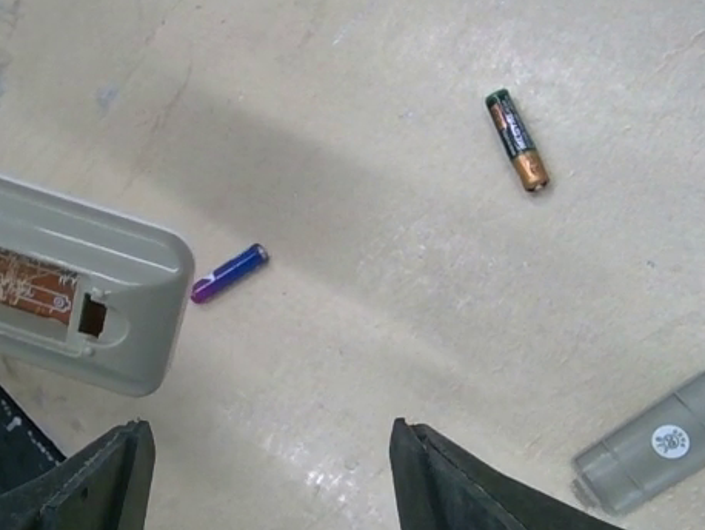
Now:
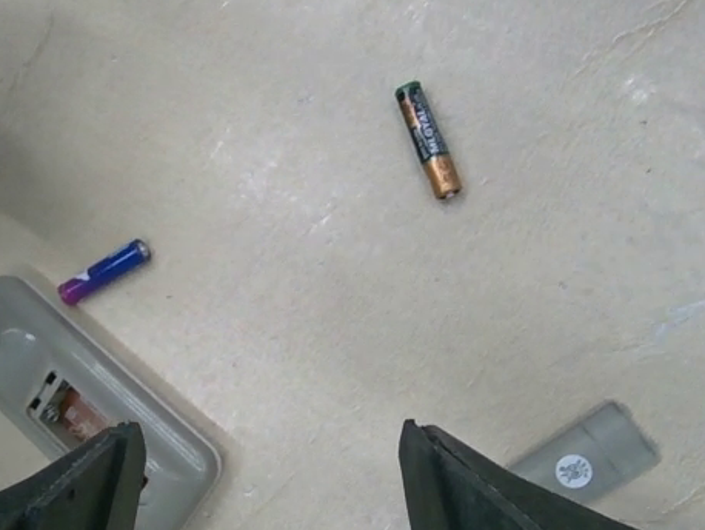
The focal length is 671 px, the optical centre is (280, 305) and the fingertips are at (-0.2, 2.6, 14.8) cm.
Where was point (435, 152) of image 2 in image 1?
[522, 149]
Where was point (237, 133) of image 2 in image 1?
[345, 148]
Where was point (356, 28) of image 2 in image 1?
[450, 51]
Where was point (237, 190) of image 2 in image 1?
[345, 197]
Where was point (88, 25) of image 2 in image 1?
[219, 70]
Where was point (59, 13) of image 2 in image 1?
[195, 62]
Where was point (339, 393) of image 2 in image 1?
[438, 374]
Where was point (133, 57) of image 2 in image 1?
[256, 93]
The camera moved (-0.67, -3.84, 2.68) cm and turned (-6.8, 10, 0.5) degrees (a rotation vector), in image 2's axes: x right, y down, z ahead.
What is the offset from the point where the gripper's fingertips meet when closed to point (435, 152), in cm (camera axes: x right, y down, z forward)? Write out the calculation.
Match in image 1: (522, 149)
Lens distortion: small
Without the rotation = (522, 149) rotated by (6.8, -10, -0.5) degrees = (400, 70)
Shift in y = 70 − 152 = -82 px
Pixels from centre = 70 − 305 = -235 px
Depth = (focal length × move down − pixels from centre × move ahead) ÷ shift = (671 × (-3.84) − (-235) × 2.68) ÷ (-82) = (-2576.64 − (-629.8)) ÷ (-82) = -1946.84 ÷ (-82) = 23.7 cm
Right of the camera = (x − centre x) × depth ÷ focal length = (435 − 280) × 23.7 ÷ 671 = 5.5 cm
Down from the camera = (y − centre y) × depth ÷ focal length = (152 − 305) × 23.7 ÷ 671 = -5.4 cm
Offset = (right, down, depth) − fingertips = (5.5, -5.4, 23.7) − (-0.2, 2.6, 14.8) = (5.7, -8.0, 8.9) cm
Would closing now pinch that exact spot? no
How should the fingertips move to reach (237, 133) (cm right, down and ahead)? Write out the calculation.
Match in image 1: (345, 148)
Lens distortion: small
Without the rotation = (345, 148) rotated by (6.8, -10, -0.5) degrees = (226, 61)
Shift in y = 61 − 133 = -72 px
Pixels from centre = 61 − 305 = -244 px
Depth = (focal length × move down − pixels from centre × move ahead) ÷ shift = (671 × (-3.84) − (-244) × 2.68) ÷ (-72) = (-2576.64 − (-653.92)) ÷ (-72) = -1922.72 ÷ (-72) = 26.7 cm
Right of the camera = (x − centre x) × depth ÷ focal length = (237 − 280) × 26.7 ÷ 671 = -1.7 cm
Down from the camera = (y − centre y) × depth ÷ focal length = (133 − 305) × 26.7 ÷ 671 = -6.8 cm
Offset = (right, down, depth) − fingertips = (-1.7, -6.8, 26.7) − (-0.2, 2.6, 14.8) = (-1.5, -9.4, 11.9) cm
Would closing now pinch that exact spot? no
